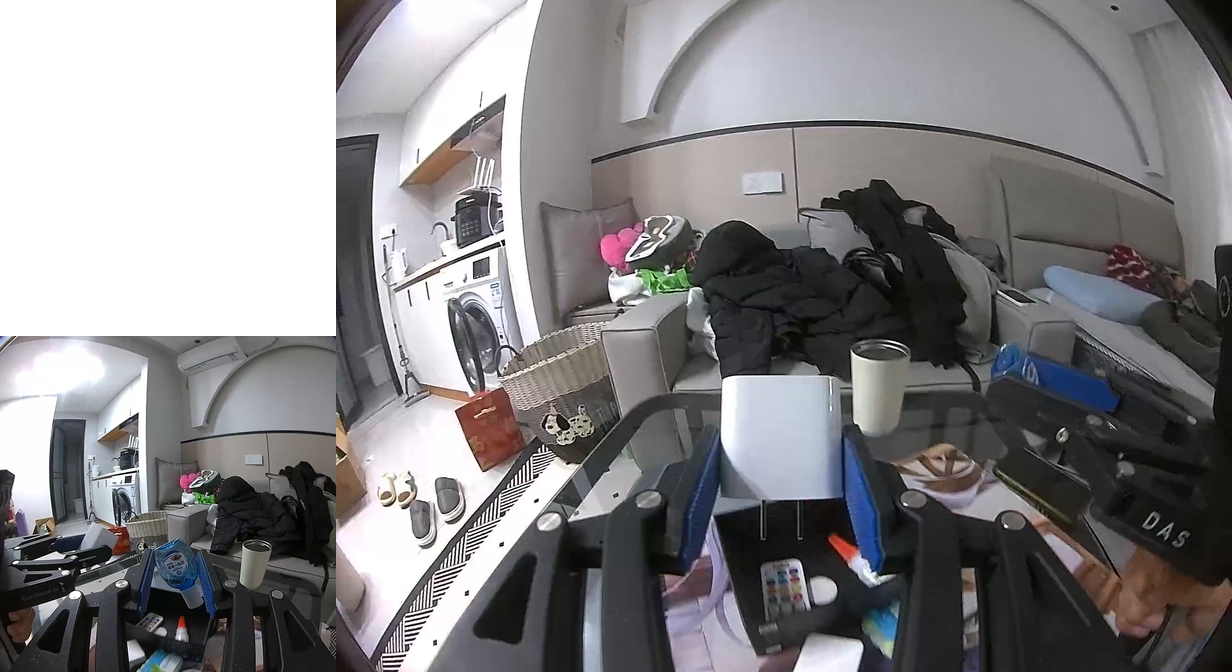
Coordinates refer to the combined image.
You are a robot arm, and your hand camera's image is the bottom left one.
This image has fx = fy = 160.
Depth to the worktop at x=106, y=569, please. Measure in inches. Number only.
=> 20.7
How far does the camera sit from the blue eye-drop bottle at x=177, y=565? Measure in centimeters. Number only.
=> 11.3
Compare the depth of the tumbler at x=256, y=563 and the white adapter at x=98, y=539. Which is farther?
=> tumbler
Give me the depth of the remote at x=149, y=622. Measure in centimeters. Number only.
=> 27.3
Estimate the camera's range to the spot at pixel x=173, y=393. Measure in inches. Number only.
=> 66.2
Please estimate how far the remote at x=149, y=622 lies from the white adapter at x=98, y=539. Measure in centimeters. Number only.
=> 24.5
